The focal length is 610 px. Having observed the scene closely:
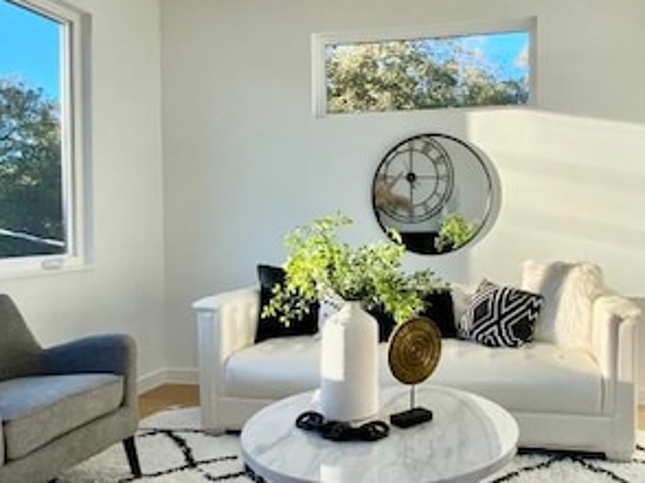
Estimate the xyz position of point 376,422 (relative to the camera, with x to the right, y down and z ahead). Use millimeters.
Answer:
(179, 556, 1897)

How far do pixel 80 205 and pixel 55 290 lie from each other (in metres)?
0.54

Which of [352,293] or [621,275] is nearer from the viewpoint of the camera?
[352,293]

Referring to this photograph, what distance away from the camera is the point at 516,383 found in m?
2.65

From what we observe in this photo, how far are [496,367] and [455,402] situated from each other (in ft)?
2.20

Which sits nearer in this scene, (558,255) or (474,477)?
(474,477)

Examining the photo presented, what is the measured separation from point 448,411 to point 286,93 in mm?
2635

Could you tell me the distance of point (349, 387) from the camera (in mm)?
1962

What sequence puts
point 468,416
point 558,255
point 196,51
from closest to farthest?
1. point 468,416
2. point 558,255
3. point 196,51

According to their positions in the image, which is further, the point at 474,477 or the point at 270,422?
the point at 270,422

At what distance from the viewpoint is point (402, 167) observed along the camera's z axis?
12.4 feet

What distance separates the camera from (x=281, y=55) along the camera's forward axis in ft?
13.4

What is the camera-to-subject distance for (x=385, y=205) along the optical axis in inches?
151

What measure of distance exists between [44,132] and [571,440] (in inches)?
124

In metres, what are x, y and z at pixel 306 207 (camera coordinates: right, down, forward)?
(-0.08, -0.23, 4.02)

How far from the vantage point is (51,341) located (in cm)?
347

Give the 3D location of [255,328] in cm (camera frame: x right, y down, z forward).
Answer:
(-33, 46, 339)

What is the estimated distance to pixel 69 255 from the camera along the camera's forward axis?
3.73 metres

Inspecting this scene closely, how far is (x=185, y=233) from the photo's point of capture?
435 centimetres

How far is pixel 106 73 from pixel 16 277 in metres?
1.35

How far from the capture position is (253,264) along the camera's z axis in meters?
4.18

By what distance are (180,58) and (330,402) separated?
10.1 ft

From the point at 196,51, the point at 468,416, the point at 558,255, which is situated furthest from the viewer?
the point at 196,51
